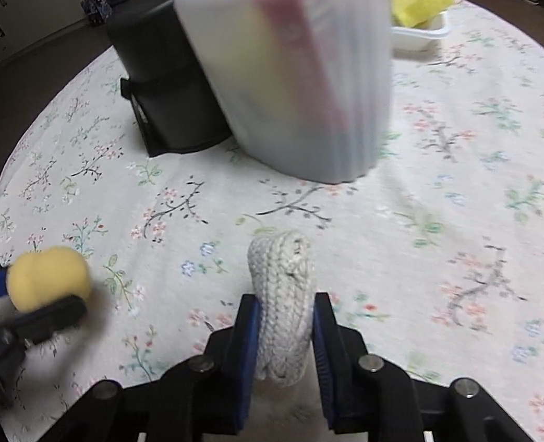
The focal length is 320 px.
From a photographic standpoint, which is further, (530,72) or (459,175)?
(530,72)

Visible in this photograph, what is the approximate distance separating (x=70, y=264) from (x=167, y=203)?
0.289 feet

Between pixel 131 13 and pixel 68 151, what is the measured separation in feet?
0.626

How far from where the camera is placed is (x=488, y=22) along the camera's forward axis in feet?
0.857

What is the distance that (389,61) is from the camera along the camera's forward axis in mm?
148

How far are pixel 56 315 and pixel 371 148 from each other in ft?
0.640

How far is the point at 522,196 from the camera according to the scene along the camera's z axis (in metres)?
0.160

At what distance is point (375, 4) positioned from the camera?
4.49 inches

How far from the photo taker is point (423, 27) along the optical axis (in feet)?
0.830

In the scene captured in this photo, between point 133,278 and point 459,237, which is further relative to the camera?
point 133,278

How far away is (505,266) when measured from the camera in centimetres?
14.4

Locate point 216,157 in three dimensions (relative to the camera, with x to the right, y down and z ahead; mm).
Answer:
(-40, -46, 227)

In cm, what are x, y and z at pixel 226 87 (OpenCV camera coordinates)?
(-2.6, -7.4, 16.7)

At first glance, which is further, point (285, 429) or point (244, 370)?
point (285, 429)

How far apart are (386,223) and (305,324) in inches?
3.65

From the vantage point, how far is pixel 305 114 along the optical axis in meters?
0.155

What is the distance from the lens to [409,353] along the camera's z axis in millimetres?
137
